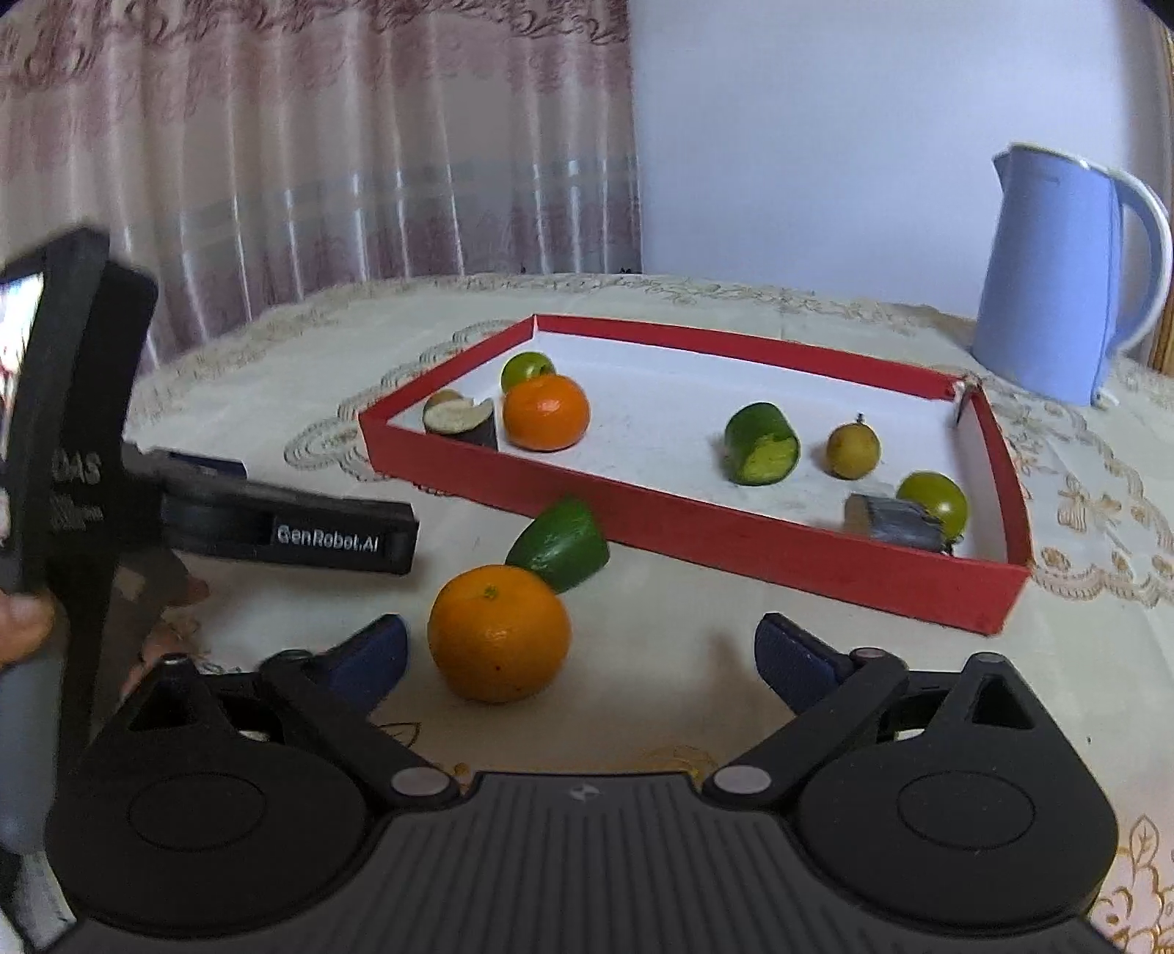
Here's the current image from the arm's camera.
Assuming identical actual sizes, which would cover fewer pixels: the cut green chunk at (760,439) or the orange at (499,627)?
The cut green chunk
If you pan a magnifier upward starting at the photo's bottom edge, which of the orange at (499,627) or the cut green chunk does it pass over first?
The orange
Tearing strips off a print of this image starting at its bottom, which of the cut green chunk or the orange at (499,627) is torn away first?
The orange
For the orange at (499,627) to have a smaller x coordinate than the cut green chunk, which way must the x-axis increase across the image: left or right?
Right
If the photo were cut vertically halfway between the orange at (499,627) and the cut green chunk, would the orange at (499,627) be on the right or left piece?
Left
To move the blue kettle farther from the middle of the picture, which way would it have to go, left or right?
Right
